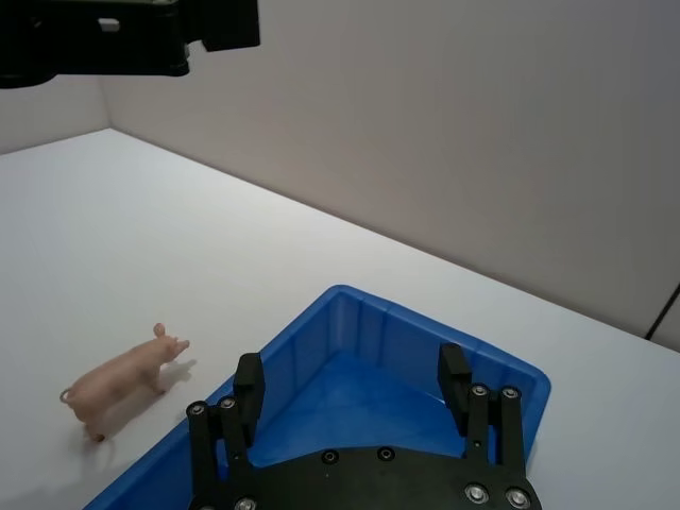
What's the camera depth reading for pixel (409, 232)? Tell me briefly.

The depth is 537 mm.

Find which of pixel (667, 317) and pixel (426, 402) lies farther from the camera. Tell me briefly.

Pixel (667, 317).

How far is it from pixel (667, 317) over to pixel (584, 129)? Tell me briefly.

Close to 201 mm.

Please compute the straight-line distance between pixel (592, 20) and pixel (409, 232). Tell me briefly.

282 mm

